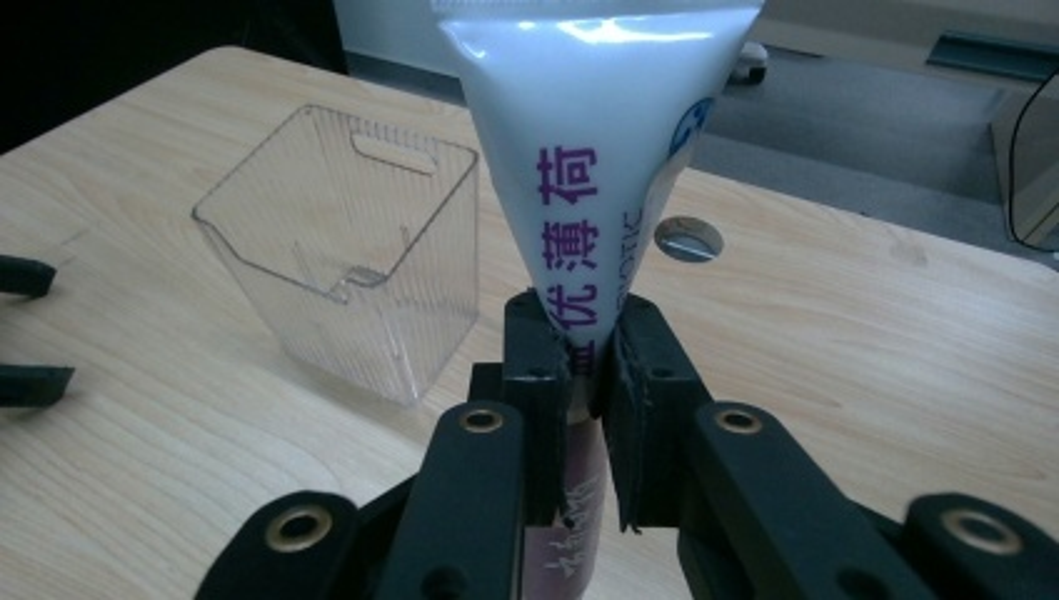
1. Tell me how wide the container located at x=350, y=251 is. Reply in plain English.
Something like 140 mm.
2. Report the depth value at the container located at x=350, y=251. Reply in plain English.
Estimated at 353 mm.
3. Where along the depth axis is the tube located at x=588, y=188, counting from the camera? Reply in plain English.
70 mm, roughly.
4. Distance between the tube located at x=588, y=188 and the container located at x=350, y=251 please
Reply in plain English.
Looks like 309 mm.
